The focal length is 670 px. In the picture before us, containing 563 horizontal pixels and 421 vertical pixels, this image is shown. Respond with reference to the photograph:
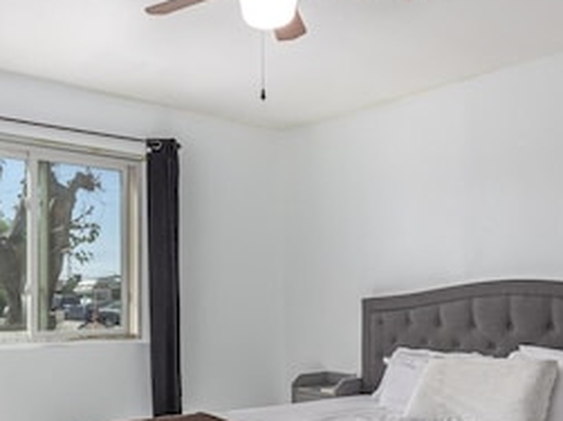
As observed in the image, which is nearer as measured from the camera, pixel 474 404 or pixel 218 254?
pixel 474 404

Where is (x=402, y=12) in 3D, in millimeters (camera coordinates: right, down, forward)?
(543, -897, 3349)

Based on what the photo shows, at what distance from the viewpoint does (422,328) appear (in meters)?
4.18

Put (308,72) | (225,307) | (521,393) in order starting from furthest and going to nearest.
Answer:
(225,307) → (308,72) → (521,393)

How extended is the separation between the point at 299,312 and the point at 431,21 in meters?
2.52

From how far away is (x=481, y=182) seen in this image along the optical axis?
4218mm

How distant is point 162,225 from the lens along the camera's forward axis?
4519mm

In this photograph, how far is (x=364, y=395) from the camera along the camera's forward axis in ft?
14.3

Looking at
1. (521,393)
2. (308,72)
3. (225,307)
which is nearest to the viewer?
(521,393)

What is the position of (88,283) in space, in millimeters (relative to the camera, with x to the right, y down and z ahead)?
(-1288, 489, 4349)

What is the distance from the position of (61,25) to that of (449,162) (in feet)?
8.01

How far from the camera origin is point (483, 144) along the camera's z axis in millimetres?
4242

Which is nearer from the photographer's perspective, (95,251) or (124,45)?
(124,45)

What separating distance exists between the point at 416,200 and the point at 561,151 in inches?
37.8

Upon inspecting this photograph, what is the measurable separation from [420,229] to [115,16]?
7.67 ft

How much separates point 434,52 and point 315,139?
61.3 inches

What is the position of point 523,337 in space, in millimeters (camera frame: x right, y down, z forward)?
(1289, 697, 3708)

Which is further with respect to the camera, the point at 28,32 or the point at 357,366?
the point at 357,366

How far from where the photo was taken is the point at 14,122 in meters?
3.98

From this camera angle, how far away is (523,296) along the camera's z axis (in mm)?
3782

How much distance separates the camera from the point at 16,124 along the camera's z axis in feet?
13.1

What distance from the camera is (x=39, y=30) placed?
339 centimetres

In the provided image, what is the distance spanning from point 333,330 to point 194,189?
1457mm
